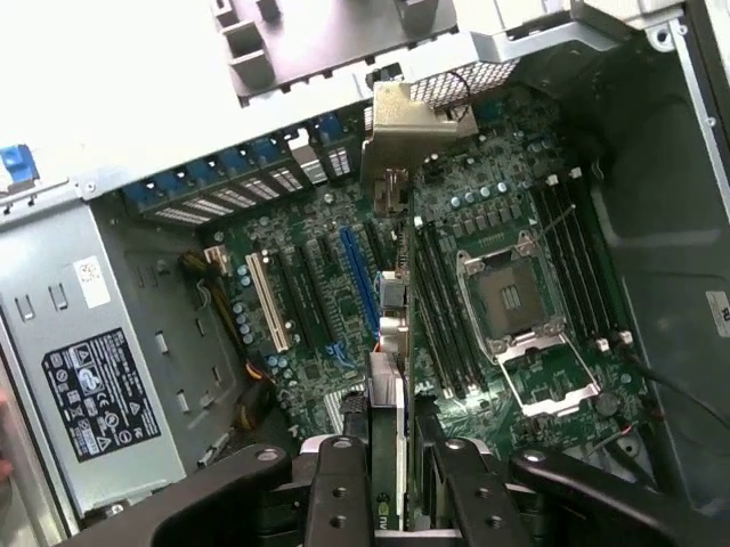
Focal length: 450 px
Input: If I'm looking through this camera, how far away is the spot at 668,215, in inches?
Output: 11.6
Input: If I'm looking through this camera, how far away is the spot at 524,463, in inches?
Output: 3.9
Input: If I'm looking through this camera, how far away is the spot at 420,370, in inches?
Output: 15.3
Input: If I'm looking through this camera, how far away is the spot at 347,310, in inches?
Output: 15.3
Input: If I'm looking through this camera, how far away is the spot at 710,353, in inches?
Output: 11.8
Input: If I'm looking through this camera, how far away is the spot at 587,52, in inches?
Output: 10.1
